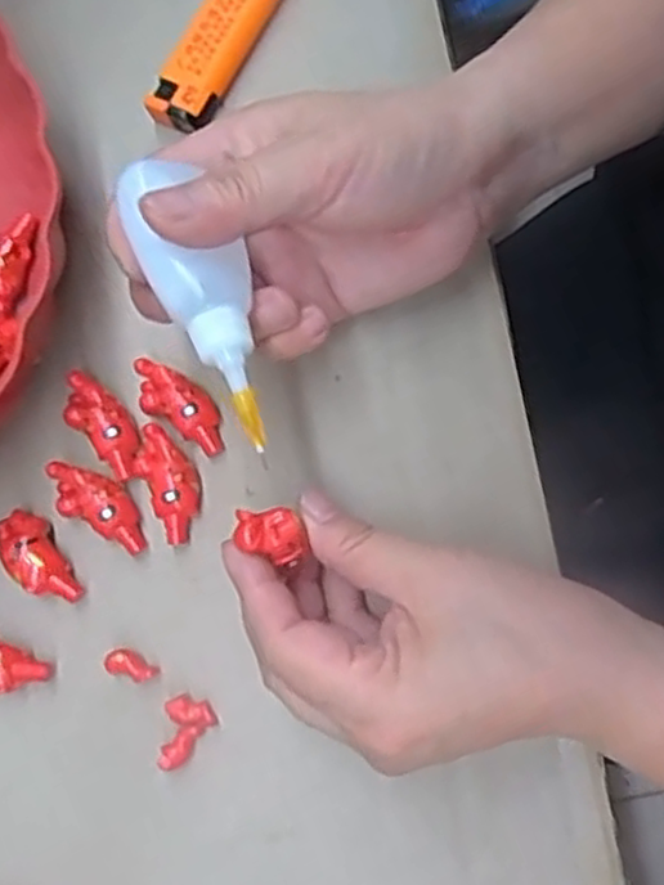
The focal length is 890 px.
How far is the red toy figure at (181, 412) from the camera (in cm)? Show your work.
Opposite edges: (135, 359), (223, 452)
True size: about 4.7 cm
Size in pixels = sqrt((223 - 135)^2 + (452 - 359)^2) = 128 px
Distance = focal length * true size / size in pixels = 890 * 4.7 / 128 = 32.7 cm
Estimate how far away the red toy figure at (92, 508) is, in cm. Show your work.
Opposite edges: (45, 472), (141, 526)
True size: about 4.0 cm
Size in pixels = sqrt((141 - 45)^2 + (526 - 472)^2) = 110 px
Distance = focal length * true size / size in pixels = 890 * 4.0 / 110 = 32.4 cm
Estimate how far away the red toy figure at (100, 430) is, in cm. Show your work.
Opposite edges: (72, 370), (130, 479)
True size: about 4.5 cm
Size in pixels = sqrt((130 - 72)^2 + (479 - 370)^2) = 123 px
Distance = focal length * true size / size in pixels = 890 * 4.5 / 123 = 32.6 cm
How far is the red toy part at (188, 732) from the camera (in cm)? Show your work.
Opposite edges: (179, 694), (178, 769)
True size: about 2.6 cm
Size in pixels = sqrt((179 - 178)^2 + (769 - 694)^2) = 75 px
Distance = focal length * true size / size in pixels = 890 * 2.6 / 75 = 30.9 cm
